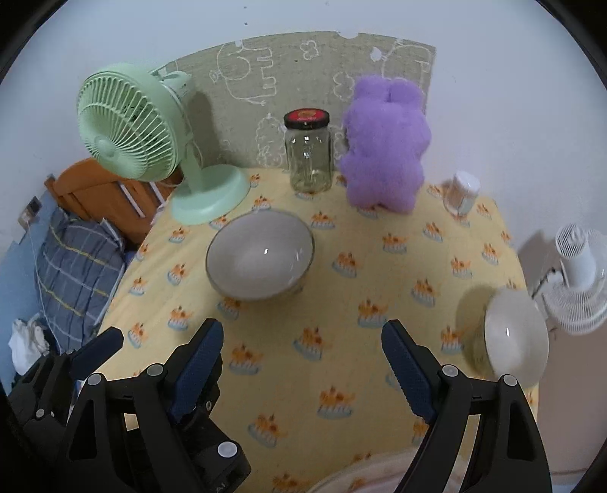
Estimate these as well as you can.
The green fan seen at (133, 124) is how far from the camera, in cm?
18.0cm.
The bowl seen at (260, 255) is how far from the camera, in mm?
300mm.
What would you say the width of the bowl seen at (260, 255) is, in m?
0.124m.
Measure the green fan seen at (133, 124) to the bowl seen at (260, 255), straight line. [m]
0.236m.
